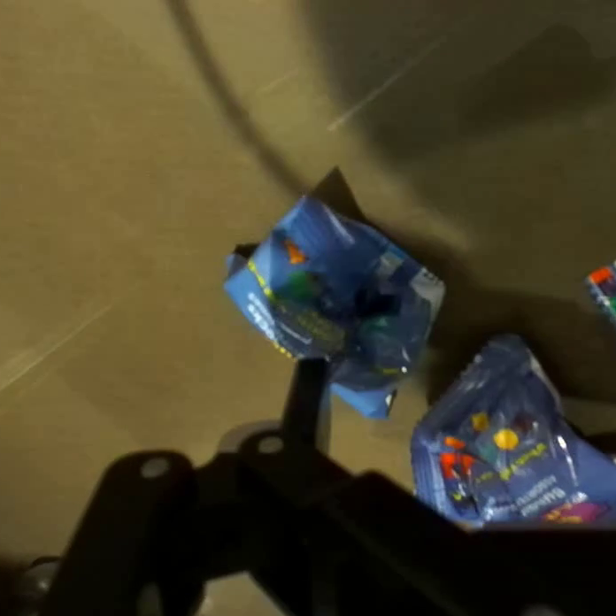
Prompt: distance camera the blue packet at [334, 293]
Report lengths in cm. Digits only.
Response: 17.1

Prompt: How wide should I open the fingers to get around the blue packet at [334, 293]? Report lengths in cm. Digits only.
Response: 5.1

